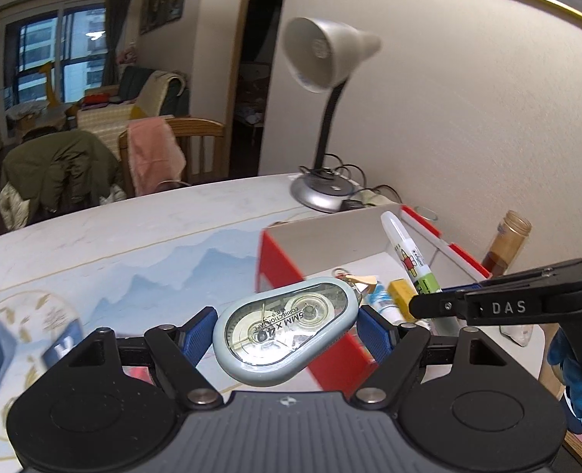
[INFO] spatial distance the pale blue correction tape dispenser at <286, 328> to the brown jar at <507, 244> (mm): 471
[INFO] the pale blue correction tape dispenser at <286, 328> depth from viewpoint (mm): 135
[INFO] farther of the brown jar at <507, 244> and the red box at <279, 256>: brown jar
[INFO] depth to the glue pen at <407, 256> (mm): 210
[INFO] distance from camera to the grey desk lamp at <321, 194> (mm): 646
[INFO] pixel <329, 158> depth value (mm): 954
